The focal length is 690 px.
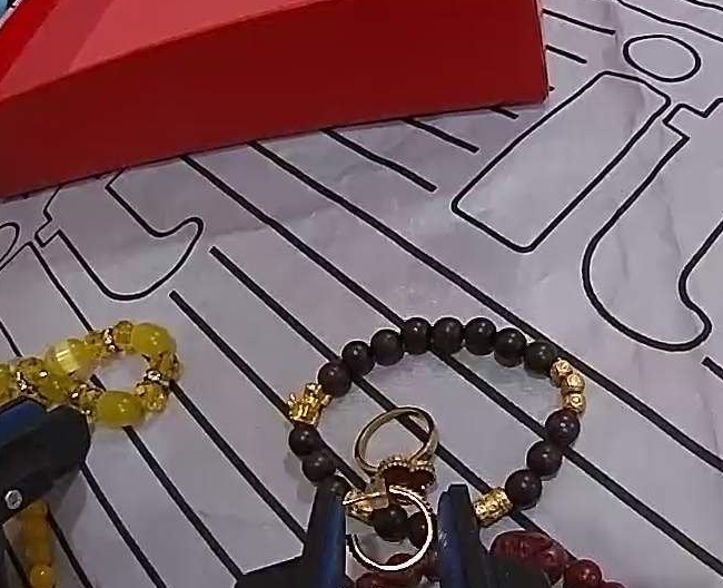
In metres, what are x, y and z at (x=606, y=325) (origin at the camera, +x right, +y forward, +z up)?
(0.060, 0.161, -0.007)

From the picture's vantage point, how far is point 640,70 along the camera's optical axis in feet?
0.672

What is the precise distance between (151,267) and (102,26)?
20.2 centimetres

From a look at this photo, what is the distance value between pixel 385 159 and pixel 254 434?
9.4 centimetres

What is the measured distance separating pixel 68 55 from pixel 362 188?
0.715 ft

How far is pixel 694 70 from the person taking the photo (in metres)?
0.199

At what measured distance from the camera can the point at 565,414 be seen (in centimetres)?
14.7

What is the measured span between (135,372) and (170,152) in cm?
8.9

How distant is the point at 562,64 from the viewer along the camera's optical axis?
0.217 meters

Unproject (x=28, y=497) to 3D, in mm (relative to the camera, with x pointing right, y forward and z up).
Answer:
(-86, 156, -50)

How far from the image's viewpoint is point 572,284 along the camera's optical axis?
6.70 inches

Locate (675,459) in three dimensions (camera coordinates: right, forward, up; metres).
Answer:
(0.069, 0.138, -0.036)

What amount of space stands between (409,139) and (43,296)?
14.1 centimetres

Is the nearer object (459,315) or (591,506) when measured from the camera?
(591,506)

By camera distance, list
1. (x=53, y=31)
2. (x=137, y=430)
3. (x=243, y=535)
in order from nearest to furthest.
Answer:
(x=243, y=535)
(x=137, y=430)
(x=53, y=31)

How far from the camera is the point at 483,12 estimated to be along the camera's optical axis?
7.08 inches

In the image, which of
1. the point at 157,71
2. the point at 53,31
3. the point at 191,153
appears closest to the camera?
the point at 157,71

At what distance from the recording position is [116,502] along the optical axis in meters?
0.177

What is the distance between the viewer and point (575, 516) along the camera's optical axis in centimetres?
13.9

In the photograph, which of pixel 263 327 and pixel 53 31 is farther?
pixel 53 31

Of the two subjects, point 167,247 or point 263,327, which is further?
point 167,247

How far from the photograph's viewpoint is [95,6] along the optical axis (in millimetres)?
347

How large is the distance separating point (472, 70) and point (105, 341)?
140 millimetres
